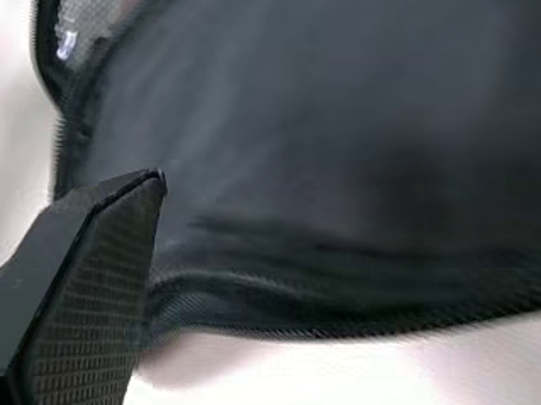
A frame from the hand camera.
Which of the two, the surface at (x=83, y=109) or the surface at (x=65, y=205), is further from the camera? the surface at (x=83, y=109)
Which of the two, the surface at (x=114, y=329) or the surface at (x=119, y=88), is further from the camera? the surface at (x=119, y=88)
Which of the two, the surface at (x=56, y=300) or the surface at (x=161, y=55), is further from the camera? the surface at (x=161, y=55)
